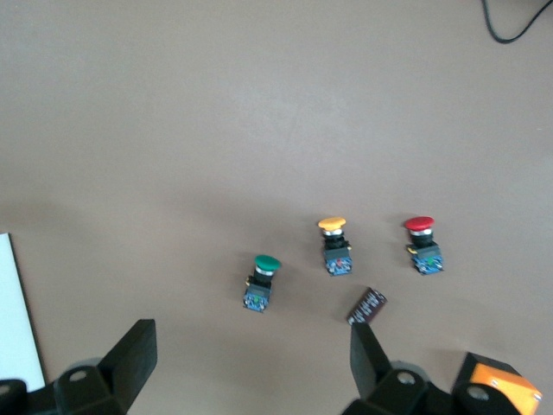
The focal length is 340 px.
Find the distance between the spot at pixel 402,97 and the camera.
(1) 989 mm
(2) 465 mm
Answer: 2
Please tell me the depth of the spot at pixel 265,215 as seen from the camera.
(1) 133 mm
(2) 500 mm
(3) 257 mm
Answer: 2
Tell me whether the spot at pixel 448,54 is closer to the camera than the spot at pixel 188,378.
(1) No
(2) Yes
Answer: 2
How far back from the lens is the green button at 262,281?
(1) 748 mm
(2) 316 mm
(3) 486 mm
(4) 1151 mm
Answer: 3
Depth to the spot at pixel 395,230, please.
(1) 491 mm
(2) 946 mm
(3) 1820 mm
Answer: 1
The spot at pixel 465,335 is how far from the camera?
(1) 507 mm
(2) 256 mm
(3) 1994 mm
(4) 1005 mm
Answer: 1
Tell me how far into the scene the spot at pixel 423,71 sits, measured from the camera.
(1) 459 mm
(2) 1102 mm
(3) 711 mm
(4) 296 mm
Answer: 1
Tell me how far it is between the green button at 262,281 and the spot at pixel 423,71.
(1) 372 mm
(2) 125 mm
(3) 641 mm
(4) 216 mm
Answer: 1
